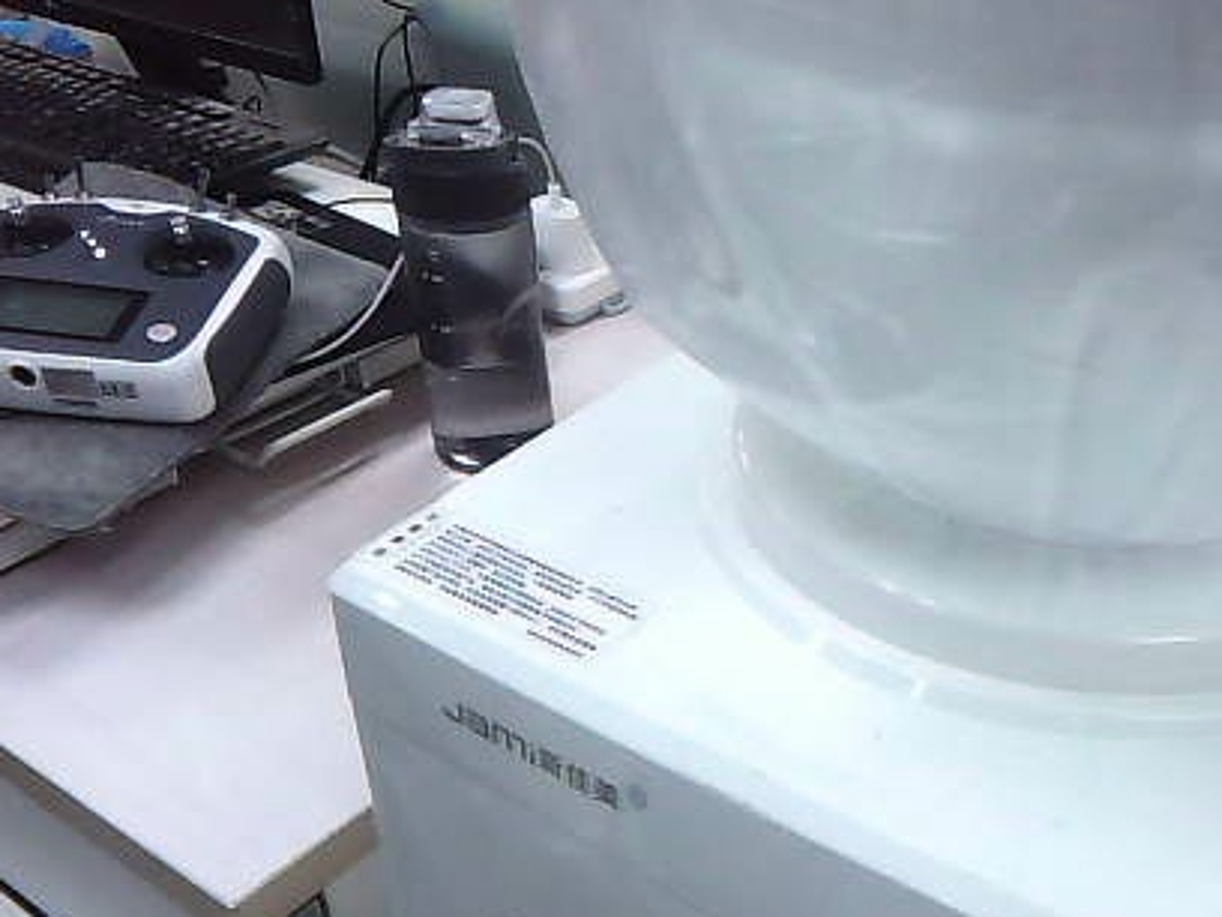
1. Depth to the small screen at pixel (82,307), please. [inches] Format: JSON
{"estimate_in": 27.4}
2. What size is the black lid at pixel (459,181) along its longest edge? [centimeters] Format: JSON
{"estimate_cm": 7.5}
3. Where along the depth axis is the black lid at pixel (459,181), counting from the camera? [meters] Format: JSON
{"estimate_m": 0.696}
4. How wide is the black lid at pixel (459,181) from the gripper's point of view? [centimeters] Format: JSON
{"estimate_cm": 4.2}
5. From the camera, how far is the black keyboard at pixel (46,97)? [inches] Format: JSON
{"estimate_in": 41.0}
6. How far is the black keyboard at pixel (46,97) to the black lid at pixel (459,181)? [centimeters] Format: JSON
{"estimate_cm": 55.6}
